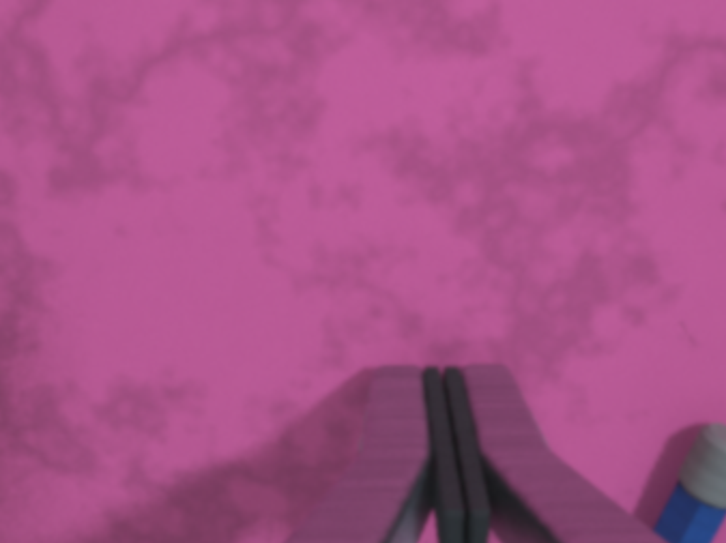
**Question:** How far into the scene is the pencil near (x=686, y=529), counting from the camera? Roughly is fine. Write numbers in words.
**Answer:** Twelve centimetres.

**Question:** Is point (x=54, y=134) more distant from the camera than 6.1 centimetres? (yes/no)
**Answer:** Yes.

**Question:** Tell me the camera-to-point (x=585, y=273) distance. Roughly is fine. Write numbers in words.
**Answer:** Twelve centimetres.

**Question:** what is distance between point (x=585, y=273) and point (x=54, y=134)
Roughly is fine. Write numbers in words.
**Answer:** Eight centimetres.

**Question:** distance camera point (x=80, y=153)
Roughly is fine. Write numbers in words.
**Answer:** Eleven centimetres.

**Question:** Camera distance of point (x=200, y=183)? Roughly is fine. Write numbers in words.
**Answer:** Eleven centimetres.

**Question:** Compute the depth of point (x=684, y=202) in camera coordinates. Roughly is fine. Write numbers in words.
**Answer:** Eleven centimetres.

